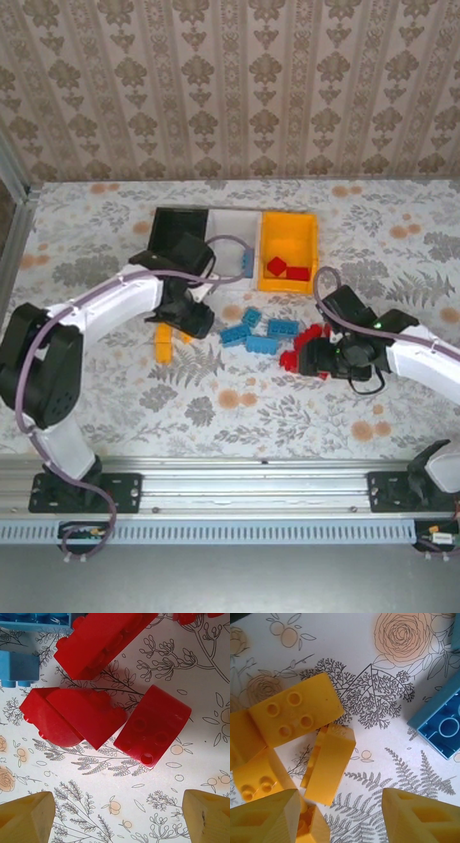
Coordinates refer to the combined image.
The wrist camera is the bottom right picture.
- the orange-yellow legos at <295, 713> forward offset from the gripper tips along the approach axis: 0.043 meters
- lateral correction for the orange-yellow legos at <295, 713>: left
